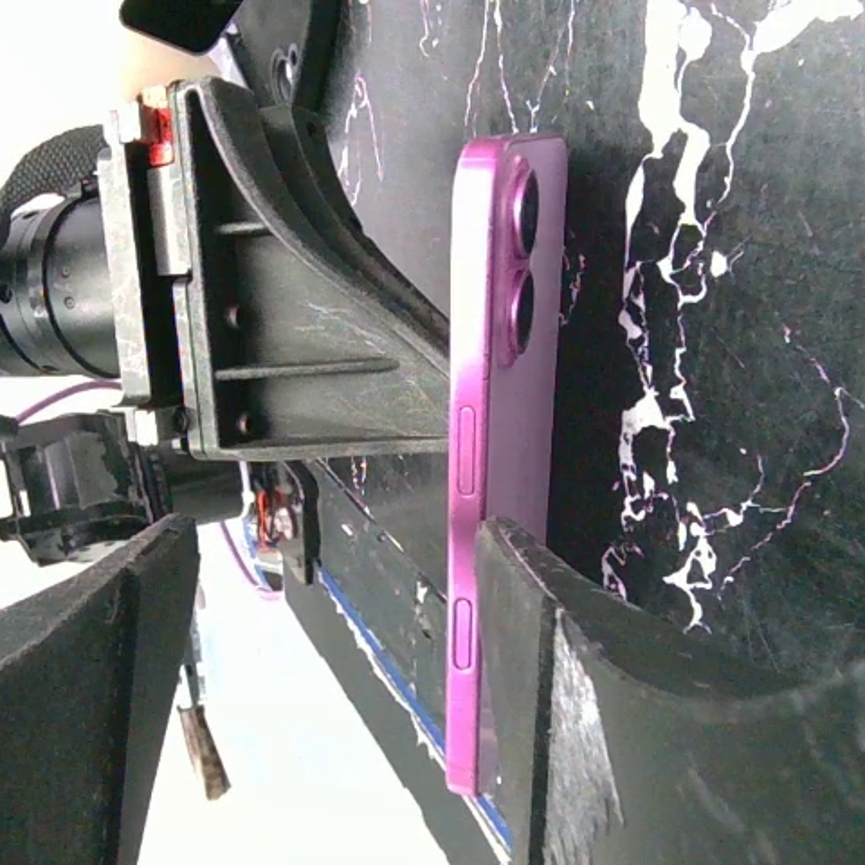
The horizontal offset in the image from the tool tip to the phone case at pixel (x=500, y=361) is 3.3 cm right.
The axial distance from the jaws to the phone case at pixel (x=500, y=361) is 2.5 cm.
